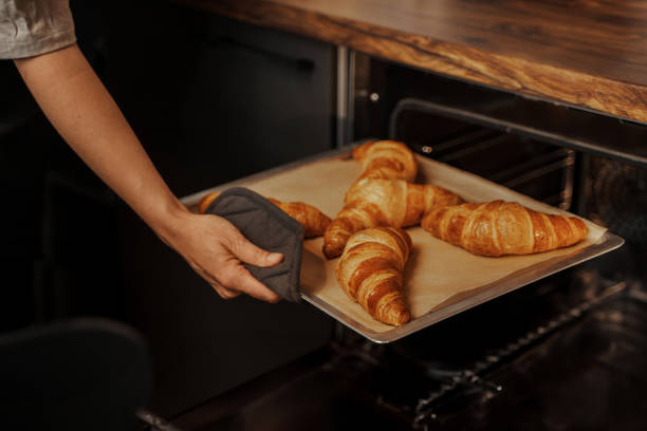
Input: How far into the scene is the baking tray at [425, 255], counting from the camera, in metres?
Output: About 1.262 m.
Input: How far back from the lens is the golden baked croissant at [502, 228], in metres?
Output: Approximately 1.218 m.
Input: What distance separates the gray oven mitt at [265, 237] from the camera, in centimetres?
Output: The depth is 119.9 cm.
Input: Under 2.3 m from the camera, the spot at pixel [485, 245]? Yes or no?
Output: Yes.
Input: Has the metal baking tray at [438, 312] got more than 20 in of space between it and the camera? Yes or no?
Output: Yes.
